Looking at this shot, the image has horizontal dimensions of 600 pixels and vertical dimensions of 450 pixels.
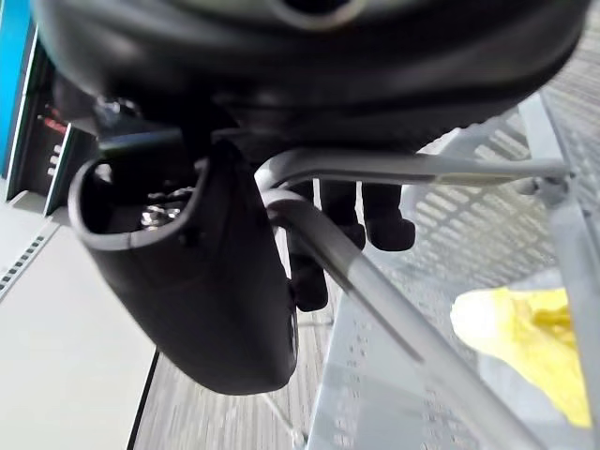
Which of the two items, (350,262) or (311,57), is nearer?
(311,57)

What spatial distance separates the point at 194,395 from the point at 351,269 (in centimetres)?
184.0

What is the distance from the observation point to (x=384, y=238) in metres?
0.13

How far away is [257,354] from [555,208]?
0.18 metres

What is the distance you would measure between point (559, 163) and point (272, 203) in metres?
0.17

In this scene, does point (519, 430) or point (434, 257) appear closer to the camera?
point (519, 430)

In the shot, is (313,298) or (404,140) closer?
(404,140)

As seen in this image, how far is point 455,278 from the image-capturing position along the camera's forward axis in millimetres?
344

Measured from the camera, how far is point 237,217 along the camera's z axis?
0.06 meters

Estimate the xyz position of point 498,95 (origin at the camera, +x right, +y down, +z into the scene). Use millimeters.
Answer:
(38, -26, 57)

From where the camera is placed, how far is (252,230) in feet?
0.21

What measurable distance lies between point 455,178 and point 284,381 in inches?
3.59

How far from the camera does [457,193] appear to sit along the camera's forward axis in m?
0.25

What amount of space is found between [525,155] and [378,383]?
9.09 inches

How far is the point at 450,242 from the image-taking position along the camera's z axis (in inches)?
12.32

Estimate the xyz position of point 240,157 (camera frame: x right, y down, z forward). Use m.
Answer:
(-0.014, -0.015, 0.061)

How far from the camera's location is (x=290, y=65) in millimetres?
50

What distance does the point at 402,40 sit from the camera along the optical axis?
48mm

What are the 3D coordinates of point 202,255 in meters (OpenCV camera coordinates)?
(-0.020, 0.005, 0.054)

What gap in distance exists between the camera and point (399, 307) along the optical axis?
83 millimetres

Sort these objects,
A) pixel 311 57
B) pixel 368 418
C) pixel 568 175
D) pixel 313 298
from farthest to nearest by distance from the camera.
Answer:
1. pixel 368 418
2. pixel 568 175
3. pixel 313 298
4. pixel 311 57

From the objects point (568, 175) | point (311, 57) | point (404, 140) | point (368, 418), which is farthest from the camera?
point (368, 418)

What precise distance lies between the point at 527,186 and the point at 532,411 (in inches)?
8.34
